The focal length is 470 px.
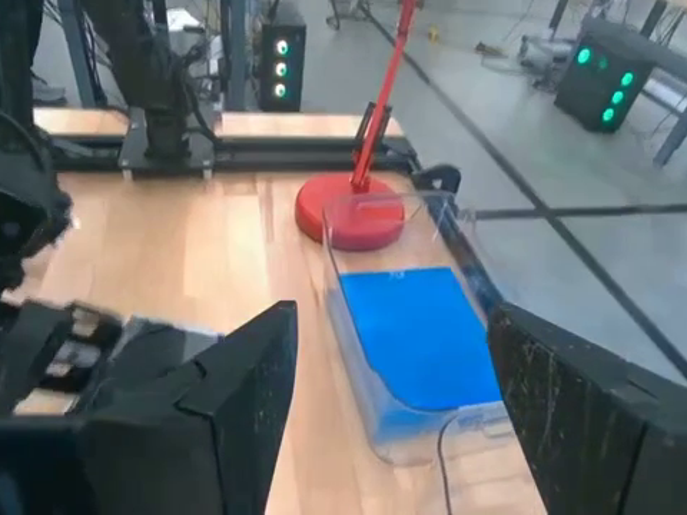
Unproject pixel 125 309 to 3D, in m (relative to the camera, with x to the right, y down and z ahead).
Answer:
(-0.223, 0.053, 0.474)

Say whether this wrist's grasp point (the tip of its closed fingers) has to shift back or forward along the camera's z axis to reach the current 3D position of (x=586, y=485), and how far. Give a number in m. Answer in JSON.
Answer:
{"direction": "back", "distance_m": 0.040}

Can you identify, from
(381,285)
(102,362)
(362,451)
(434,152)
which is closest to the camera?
(102,362)

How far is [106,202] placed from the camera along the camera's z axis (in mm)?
601

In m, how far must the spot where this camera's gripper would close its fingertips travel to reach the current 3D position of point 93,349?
0.244

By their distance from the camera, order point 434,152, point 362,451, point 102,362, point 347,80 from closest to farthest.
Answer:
point 102,362, point 362,451, point 434,152, point 347,80

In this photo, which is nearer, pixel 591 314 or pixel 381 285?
pixel 381 285

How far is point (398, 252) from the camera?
0.600m

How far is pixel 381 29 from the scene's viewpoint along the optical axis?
14.023 feet

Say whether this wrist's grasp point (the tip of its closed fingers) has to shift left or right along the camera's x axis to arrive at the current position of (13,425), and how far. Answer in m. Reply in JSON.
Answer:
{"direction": "left", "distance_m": 0.037}

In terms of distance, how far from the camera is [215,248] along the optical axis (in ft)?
1.842

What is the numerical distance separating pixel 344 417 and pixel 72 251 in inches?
14.24

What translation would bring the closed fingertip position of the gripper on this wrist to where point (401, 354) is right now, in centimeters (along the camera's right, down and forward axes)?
(4.5, 7.7, 34.8)

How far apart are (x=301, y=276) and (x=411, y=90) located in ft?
10.011

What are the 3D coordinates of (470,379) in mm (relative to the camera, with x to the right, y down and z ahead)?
(123, 119, 447)

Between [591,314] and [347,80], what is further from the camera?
[347,80]

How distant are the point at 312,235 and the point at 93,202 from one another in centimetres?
28.6

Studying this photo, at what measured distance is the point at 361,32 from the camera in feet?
13.623

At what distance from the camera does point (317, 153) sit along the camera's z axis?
0.726m

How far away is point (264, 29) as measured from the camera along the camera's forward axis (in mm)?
2400

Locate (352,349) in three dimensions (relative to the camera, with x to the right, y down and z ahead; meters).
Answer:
(0.009, 0.085, 0.428)

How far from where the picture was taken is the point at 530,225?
221.4 cm

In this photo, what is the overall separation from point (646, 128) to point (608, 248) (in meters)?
1.620

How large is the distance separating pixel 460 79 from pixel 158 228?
3.523m

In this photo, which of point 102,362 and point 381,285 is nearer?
point 102,362

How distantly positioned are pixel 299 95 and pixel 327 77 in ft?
2.084

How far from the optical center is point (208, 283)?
1.692 feet
